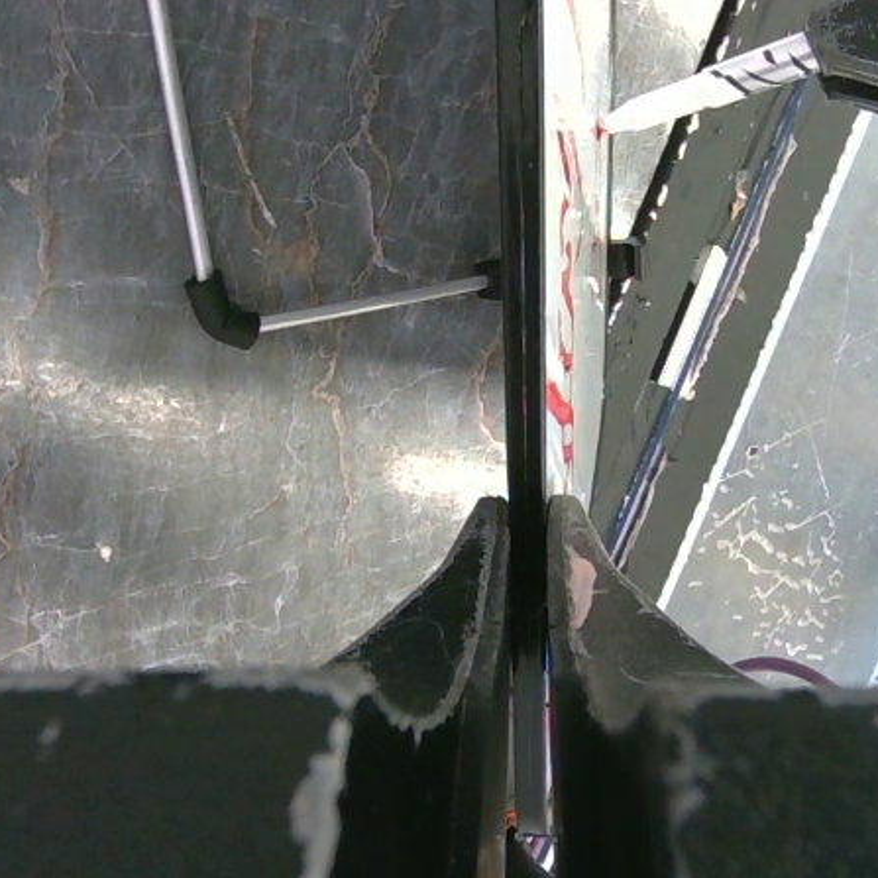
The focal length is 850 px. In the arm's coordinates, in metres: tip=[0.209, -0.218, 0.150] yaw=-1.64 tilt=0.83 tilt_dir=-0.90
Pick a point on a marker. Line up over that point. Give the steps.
Marker: at (778, 63)
Where the gripper would land: (230, 340)
Error right in the image ≈ 0.099 m
Error up in the image ≈ 0.076 m
Image right, in the arm's axes = (cos(yaw), sin(yaw)) = (cos(-1.64), sin(-1.64)) = (-0.069, -0.998)
Image up, in the arm's axes = (-sin(yaw), cos(yaw)) = (0.998, -0.069)
Move = error right * image right + error up * image up = 0.099 * (-0.069, -0.998) + 0.076 * (0.998, -0.069) = (0.069, -0.104) m
Target = tip + move = (0.209, -0.218) + (0.069, -0.104) = (0.278, -0.322) m
Length of the move = sqrt(0.069^2 + (-0.104)^2) = 0.125 m
Lined up to begin with (within 0.02 m)? 0.125 >= 0.02, so no
